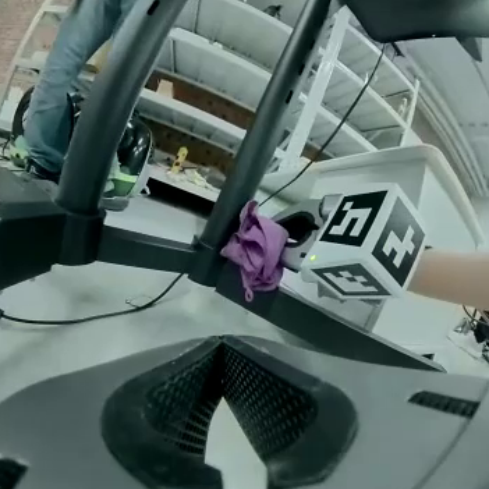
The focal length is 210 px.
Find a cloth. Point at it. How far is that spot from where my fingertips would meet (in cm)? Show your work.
Where the fingertips would meet: at (229, 331), depth ≈ 11.0 cm
Cloth: at (255, 247), depth ≈ 24.7 cm
Ahead = object depth − fingertip depth = 24.7 − 11.0 = 13.7 cm
Right of the fingertips ≈ 4.0 cm
Down from the fingertips ≈ -3.8 cm
Straight-line distance = √(ahead² + right² + down²) = √(13.7² + 4.0² + (-3.8)²) = 14.8 cm
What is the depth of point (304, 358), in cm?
7.8
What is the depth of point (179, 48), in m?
1.108
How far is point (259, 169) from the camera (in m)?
0.285
